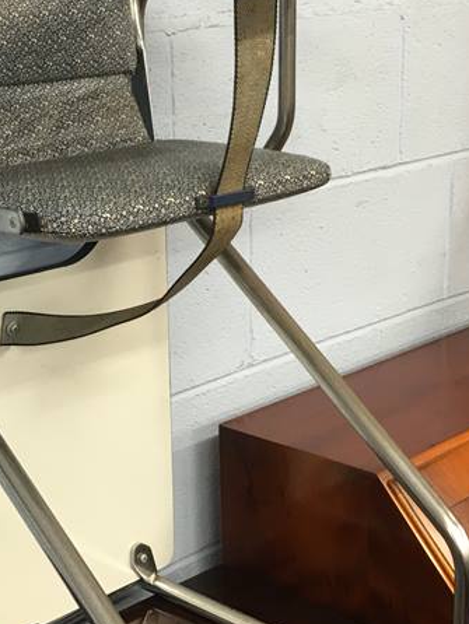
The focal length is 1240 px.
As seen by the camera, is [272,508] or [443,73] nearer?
[272,508]

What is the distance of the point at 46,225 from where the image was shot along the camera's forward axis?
0.92 metres

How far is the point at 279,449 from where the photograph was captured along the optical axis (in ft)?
4.70

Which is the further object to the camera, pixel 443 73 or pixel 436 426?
pixel 443 73

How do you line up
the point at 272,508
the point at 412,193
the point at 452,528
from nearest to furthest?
the point at 452,528 → the point at 272,508 → the point at 412,193

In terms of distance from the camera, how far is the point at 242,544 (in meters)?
1.51

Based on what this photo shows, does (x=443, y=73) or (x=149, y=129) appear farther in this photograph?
(x=443, y=73)

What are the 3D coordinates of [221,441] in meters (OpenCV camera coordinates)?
(-0.02, 0.16, 1.50)

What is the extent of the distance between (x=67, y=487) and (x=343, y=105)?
0.65 metres

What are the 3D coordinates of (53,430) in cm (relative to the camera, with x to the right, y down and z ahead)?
(-19, 12, 130)

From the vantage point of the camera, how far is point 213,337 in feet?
5.01

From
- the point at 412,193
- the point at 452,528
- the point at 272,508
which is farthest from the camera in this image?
the point at 412,193

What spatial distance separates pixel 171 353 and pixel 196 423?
106 mm

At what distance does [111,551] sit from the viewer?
1.38 metres

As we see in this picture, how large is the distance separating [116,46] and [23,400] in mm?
369

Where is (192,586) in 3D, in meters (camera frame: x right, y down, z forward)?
(-0.05, 0.33, 1.49)

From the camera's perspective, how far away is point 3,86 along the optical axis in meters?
1.13

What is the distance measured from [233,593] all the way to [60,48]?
68 cm

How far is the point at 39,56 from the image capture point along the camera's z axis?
3.77ft

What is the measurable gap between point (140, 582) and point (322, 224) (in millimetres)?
532

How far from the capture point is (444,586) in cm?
128

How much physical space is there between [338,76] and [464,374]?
43 cm

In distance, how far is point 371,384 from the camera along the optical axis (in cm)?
165
